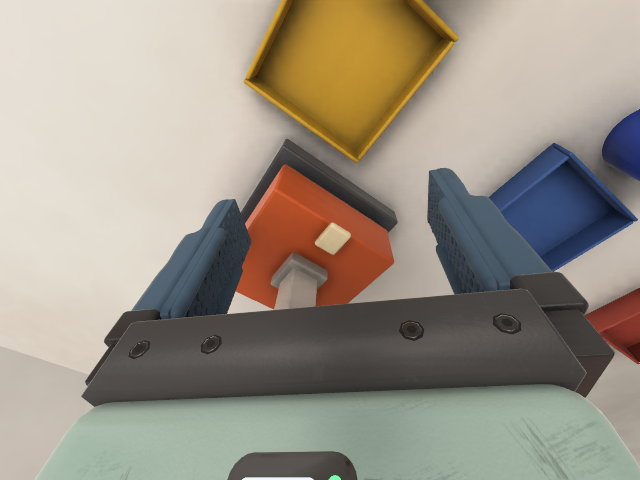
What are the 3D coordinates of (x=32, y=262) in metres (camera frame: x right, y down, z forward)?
(-0.304, 0.024, 0.314)

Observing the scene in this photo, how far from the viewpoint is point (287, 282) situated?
0.193 meters

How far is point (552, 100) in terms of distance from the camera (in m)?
0.199

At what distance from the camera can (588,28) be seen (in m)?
0.175

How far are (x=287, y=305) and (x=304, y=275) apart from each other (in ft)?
0.102

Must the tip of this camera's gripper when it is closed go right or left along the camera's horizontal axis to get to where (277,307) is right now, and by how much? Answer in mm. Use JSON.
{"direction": "left", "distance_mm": 32}

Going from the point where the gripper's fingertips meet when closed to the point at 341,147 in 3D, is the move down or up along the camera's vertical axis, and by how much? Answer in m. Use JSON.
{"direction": "up", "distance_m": 0.048}

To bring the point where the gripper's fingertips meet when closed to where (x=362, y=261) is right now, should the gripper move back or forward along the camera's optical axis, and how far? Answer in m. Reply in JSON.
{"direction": "forward", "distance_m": 0.052}

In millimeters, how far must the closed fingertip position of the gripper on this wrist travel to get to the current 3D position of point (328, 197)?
60

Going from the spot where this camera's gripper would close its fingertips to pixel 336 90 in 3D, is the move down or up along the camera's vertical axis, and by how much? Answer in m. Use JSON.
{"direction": "up", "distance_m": 0.084}

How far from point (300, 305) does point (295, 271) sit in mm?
26

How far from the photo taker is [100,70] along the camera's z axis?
0.202m

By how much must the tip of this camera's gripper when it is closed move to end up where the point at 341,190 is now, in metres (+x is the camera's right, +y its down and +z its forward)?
(0.010, -0.022, 0.073)

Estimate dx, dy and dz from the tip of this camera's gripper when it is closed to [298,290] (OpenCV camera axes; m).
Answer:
(-0.020, 0.047, 0.033)

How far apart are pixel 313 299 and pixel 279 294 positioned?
24 millimetres

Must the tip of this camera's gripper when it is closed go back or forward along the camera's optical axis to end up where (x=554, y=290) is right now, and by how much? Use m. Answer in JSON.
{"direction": "back", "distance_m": 0.082}

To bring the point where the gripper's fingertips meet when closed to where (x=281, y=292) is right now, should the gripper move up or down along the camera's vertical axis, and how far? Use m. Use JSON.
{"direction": "down", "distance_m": 0.050}

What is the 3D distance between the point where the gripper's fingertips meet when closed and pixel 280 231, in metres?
0.052

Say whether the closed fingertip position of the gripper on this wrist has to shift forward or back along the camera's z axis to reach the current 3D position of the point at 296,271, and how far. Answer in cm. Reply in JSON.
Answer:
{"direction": "forward", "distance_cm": 4.4}

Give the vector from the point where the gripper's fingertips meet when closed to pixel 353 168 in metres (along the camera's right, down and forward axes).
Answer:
(0.020, -0.041, 0.081)
